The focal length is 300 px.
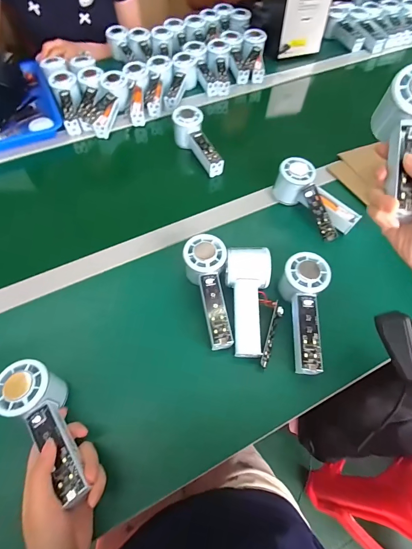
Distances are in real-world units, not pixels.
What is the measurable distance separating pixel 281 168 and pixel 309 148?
878 mm

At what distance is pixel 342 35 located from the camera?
2.737 feet

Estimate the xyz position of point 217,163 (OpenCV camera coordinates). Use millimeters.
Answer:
(22, -204, 553)

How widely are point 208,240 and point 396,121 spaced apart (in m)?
0.25

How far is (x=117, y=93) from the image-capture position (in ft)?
2.09

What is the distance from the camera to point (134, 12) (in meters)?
0.87

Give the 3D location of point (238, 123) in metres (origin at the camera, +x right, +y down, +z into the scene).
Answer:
(0.135, -0.638, 1.274)

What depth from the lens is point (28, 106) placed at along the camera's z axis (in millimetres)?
678

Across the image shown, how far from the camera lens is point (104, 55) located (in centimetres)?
80.4

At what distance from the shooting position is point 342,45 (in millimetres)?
831

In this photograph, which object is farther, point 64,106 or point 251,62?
point 251,62

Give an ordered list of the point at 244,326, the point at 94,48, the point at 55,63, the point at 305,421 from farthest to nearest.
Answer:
the point at 305,421, the point at 94,48, the point at 55,63, the point at 244,326

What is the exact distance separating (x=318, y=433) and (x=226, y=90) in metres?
0.95

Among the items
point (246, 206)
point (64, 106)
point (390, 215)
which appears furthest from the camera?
point (64, 106)

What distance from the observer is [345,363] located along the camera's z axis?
0.39m

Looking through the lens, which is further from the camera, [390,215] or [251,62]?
[251,62]

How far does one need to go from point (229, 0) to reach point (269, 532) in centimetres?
128.1

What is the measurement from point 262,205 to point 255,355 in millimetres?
284

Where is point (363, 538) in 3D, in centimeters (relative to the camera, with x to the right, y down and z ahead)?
(38.6, 65.0, 73.1)

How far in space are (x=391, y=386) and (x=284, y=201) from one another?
0.42m

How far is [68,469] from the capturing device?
0.910 ft

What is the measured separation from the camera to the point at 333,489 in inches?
31.76

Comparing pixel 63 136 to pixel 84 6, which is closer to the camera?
pixel 63 136
